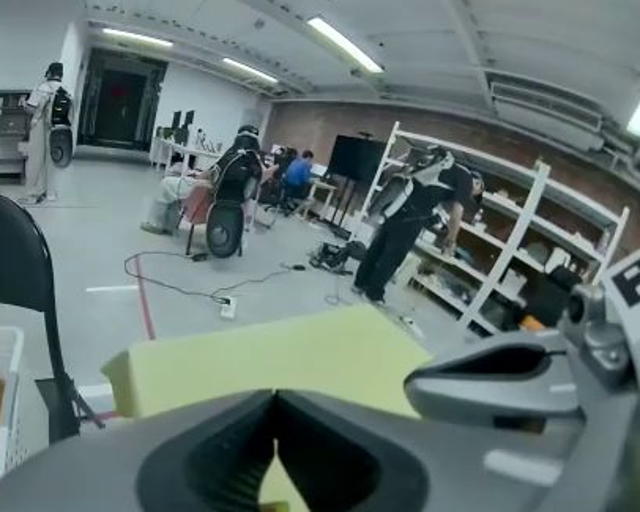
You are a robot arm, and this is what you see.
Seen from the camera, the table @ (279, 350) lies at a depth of 0.63 m.
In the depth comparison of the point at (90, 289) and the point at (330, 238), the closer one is the point at (90, 289).
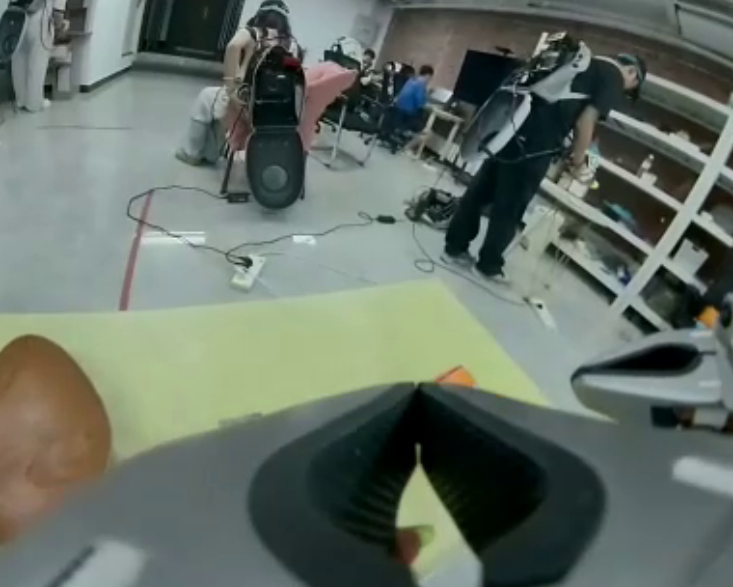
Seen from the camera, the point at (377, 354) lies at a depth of 0.54 m.
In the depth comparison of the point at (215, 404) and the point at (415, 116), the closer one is the point at (215, 404).
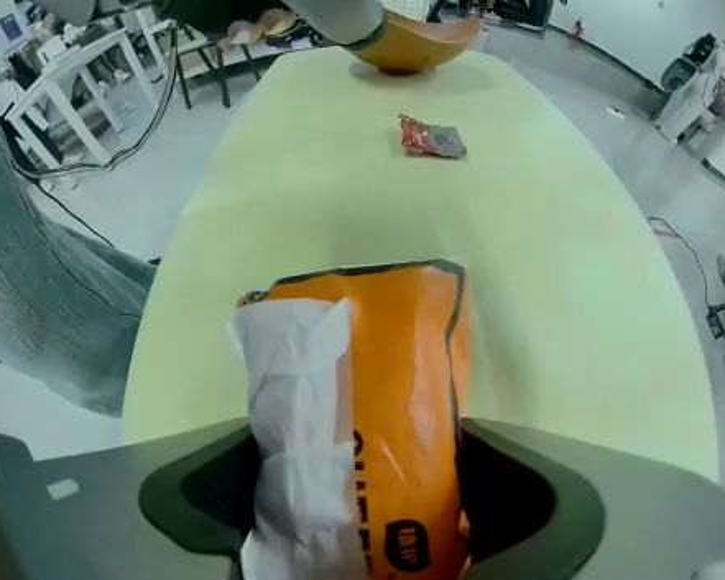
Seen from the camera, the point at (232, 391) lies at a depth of 0.13 m.
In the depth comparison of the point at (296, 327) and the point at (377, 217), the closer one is the point at (296, 327).
